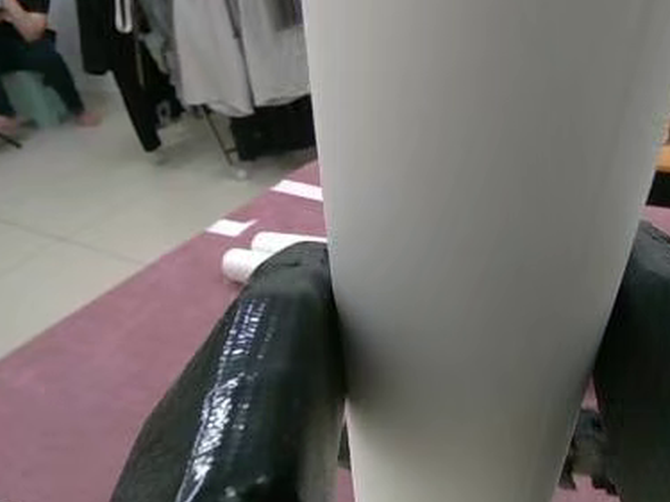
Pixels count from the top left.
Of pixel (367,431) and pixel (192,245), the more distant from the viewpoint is pixel (192,245).
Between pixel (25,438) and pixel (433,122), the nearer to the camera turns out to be pixel (433,122).
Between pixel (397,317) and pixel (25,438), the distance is 20.6 inches.
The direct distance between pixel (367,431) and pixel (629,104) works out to 2.1 inches.
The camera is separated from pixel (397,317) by 3.0 inches.
